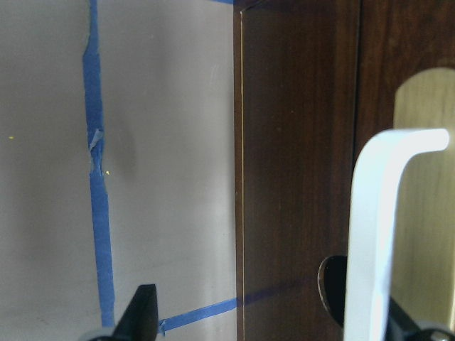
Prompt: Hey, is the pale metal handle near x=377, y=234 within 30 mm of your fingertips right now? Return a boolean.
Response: false

